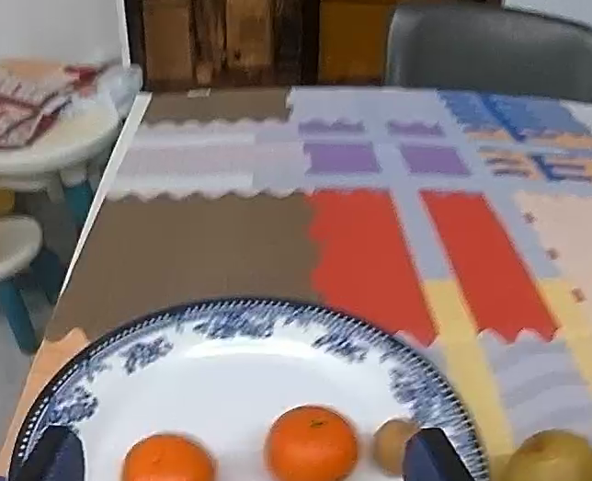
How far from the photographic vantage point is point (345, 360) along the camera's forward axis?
0.972 ft

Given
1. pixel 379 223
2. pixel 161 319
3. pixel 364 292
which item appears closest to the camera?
pixel 161 319

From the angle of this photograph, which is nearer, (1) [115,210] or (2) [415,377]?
(2) [415,377]

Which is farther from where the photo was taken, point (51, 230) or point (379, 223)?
point (51, 230)

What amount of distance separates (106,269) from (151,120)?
0.870ft

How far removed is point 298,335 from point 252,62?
1.166 m

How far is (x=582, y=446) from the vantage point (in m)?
0.208

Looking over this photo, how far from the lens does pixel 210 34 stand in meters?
1.320

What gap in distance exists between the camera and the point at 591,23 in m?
1.123

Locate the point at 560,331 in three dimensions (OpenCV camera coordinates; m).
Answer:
(0.170, 0.055, 0.331)

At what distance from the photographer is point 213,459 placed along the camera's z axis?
0.223m

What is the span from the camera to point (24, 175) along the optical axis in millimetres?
1095

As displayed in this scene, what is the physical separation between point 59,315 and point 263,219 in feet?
0.551

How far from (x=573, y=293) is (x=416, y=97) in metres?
0.367

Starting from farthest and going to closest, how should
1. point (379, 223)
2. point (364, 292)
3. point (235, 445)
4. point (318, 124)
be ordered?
point (318, 124) → point (379, 223) → point (364, 292) → point (235, 445)

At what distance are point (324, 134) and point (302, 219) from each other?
0.532 feet

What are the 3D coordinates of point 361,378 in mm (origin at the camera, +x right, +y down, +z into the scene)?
(35, 71, 287)

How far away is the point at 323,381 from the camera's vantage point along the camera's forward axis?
0.945 ft

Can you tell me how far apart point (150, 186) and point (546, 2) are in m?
1.056

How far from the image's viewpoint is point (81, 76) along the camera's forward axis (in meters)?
1.346

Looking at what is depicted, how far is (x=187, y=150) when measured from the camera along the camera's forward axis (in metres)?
0.523

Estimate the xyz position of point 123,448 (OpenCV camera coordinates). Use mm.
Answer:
(-81, 97, 245)

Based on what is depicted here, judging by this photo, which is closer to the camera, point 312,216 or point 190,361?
point 190,361
